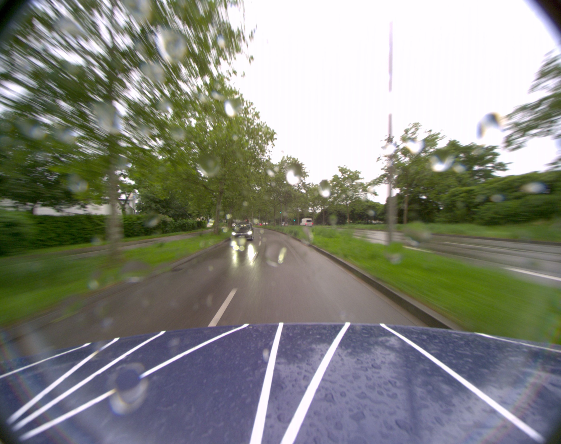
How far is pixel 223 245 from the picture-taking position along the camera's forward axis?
1554 centimetres

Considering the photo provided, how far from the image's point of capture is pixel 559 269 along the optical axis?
5798mm

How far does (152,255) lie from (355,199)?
126ft

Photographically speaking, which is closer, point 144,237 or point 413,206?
point 144,237

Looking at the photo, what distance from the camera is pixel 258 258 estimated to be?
30.6 ft

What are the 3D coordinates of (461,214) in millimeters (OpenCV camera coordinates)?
(21733, -1222, 23790)

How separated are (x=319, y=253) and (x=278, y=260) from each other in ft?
6.74

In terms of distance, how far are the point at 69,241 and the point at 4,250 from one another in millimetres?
6658

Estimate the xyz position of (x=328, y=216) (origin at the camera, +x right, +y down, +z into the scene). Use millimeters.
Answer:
(14351, -2428, 60150)

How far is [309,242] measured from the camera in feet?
40.7

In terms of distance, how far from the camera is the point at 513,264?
6.61 meters

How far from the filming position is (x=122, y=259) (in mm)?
7666

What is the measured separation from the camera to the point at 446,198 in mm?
26887

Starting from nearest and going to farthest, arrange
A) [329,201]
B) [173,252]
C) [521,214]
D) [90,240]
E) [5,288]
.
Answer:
1. [5,288]
2. [173,252]
3. [90,240]
4. [521,214]
5. [329,201]

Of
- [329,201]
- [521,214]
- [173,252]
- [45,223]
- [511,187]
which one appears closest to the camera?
[173,252]

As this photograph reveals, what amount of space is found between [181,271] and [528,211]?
2768 cm

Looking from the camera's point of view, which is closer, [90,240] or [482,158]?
[90,240]

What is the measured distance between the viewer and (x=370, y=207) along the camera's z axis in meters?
45.0

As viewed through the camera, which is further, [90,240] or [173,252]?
[90,240]

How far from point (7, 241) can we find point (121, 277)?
8292mm

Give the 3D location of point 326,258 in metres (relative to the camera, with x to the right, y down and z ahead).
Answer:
(1.89, 1.42, 8.19)

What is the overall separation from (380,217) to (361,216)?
4.28 meters

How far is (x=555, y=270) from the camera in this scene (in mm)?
5706
